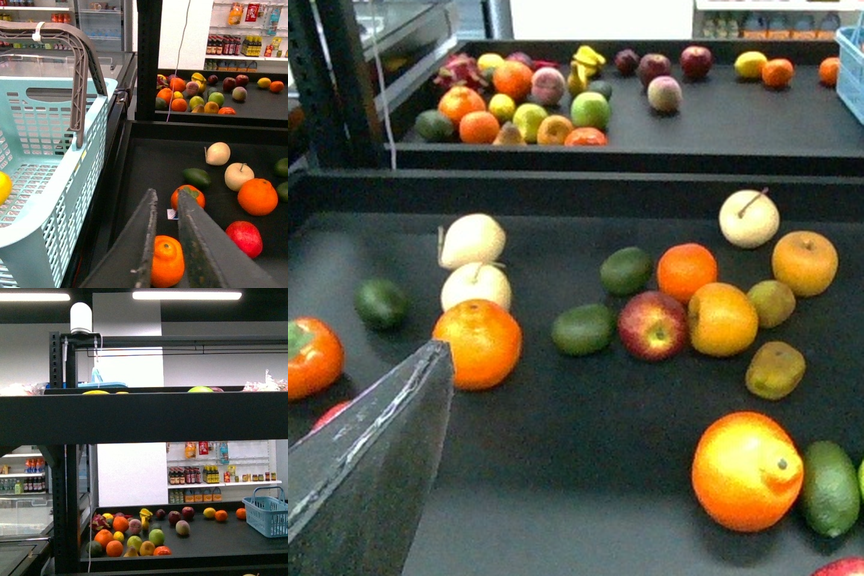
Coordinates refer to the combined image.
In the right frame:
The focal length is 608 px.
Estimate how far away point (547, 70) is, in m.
1.58
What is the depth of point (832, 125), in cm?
137.2
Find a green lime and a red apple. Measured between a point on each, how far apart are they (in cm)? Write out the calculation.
Green lime: at (582, 330), depth ≈ 70.6 cm
Red apple: at (653, 324), depth ≈ 69.6 cm
Offset across the image ≈ 8.3 cm
Depth offset = 70.6 - 69.6 = 1.0 cm
Total distance = sqrt(offset across the image^2 + depth offset^2) = sqrt(8.3^2 + 1.0^2) = 8.4 cm
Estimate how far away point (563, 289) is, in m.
0.83
